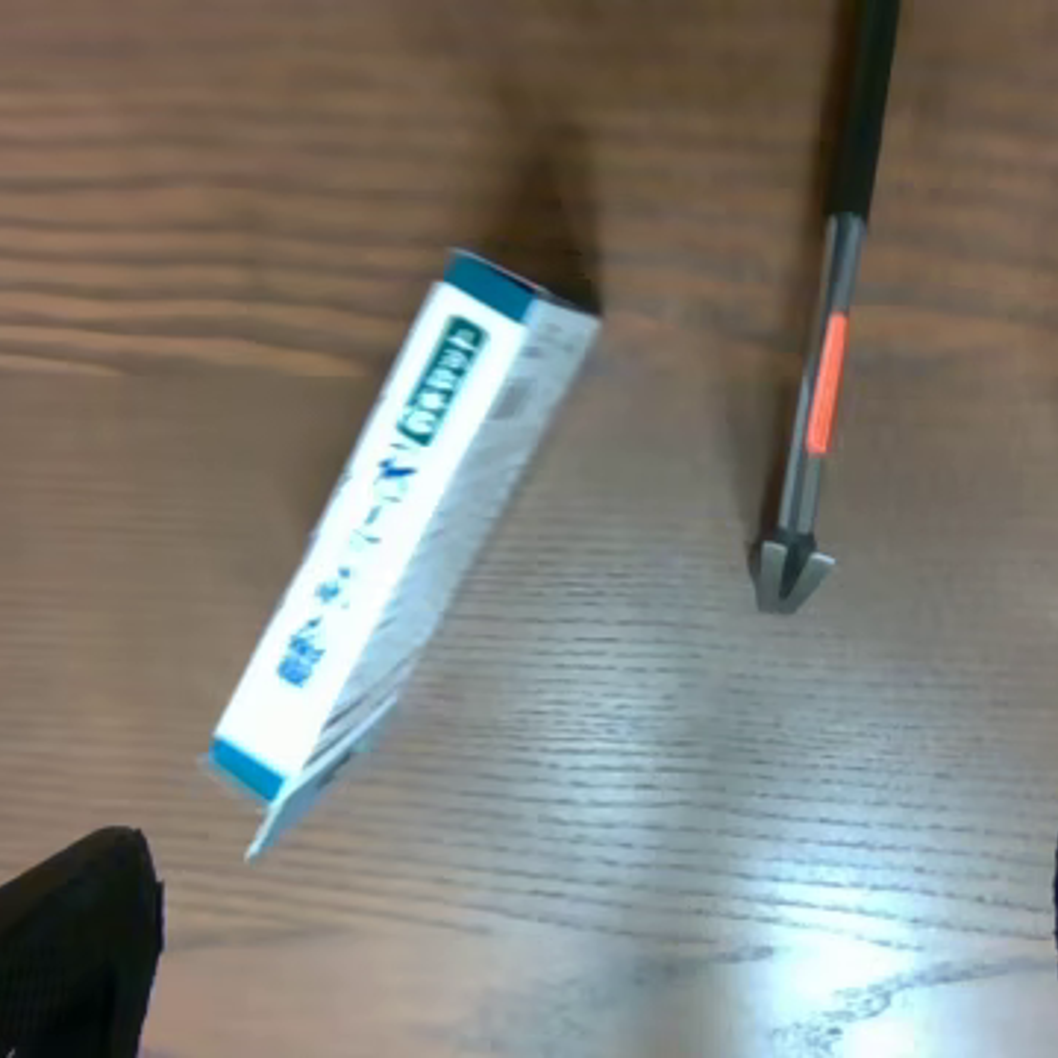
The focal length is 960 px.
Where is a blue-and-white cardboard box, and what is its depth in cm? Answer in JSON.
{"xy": [498, 342], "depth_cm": 19.6}
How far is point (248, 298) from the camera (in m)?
0.276
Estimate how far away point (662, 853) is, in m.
0.302
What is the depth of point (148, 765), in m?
0.309
